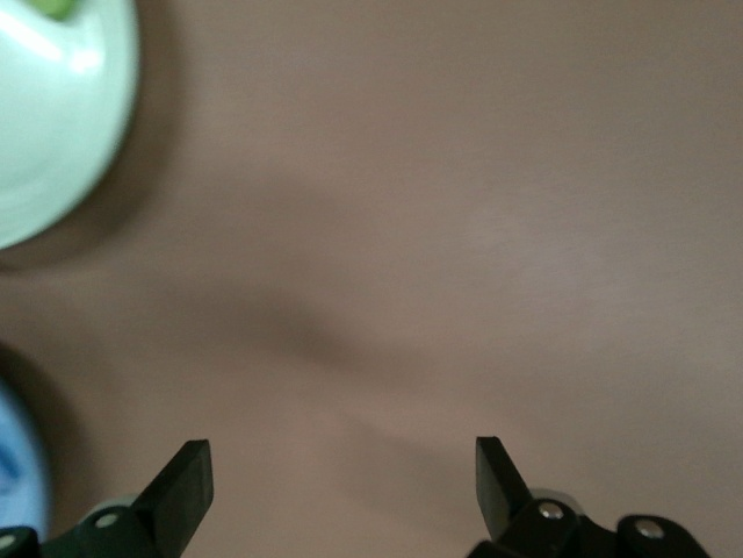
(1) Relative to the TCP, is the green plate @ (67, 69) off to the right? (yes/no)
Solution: No.
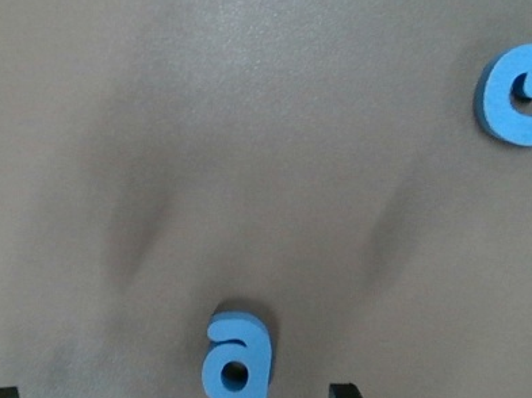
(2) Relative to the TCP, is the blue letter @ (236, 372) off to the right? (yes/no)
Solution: Yes.
